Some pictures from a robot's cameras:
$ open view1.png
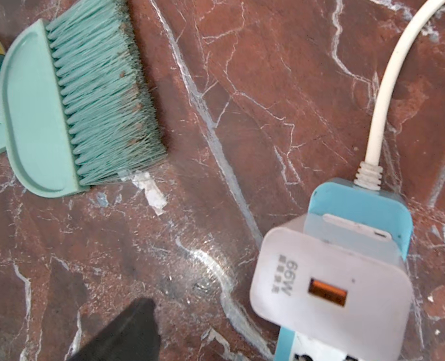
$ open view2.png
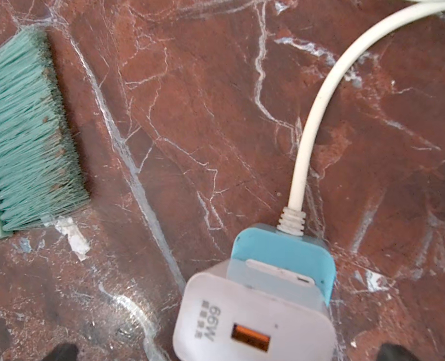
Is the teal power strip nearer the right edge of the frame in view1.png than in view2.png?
Yes
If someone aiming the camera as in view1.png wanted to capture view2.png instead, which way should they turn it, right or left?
Right
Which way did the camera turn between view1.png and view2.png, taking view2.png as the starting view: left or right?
Left
